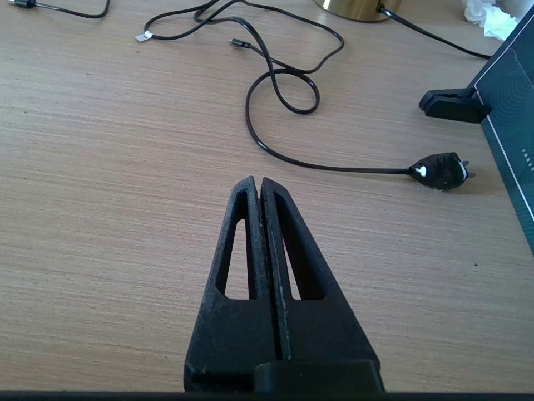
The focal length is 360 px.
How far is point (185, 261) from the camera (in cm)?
25.1
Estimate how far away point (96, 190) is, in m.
0.276
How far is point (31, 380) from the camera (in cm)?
20.2
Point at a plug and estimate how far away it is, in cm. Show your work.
Pixel: (438, 171)
Edges: (411, 176), (465, 168)
Span in the image = √((465 − 411)² + (176 − 168)²) = 55 px
True span ≈ 4.6 cm
Depth = focal length × true span / span in the image = 360 × 4.6 / 55 = 30.1 cm
